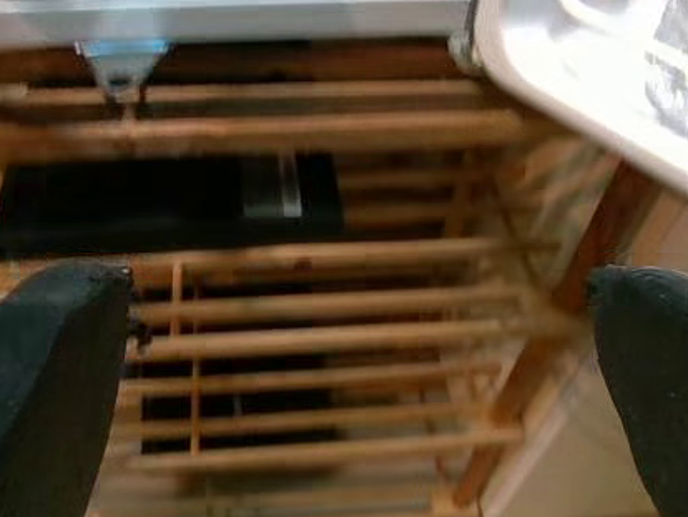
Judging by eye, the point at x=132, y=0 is 12.6 inches from the camera.
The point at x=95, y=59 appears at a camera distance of 12.8 inches.
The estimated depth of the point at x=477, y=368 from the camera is 26.0 inches.
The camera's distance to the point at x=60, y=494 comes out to 2.8 inches.
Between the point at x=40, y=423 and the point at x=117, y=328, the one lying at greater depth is the point at x=117, y=328.
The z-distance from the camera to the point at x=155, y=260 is 19.0 inches.
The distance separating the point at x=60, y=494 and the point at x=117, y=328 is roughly 1.0 inches.
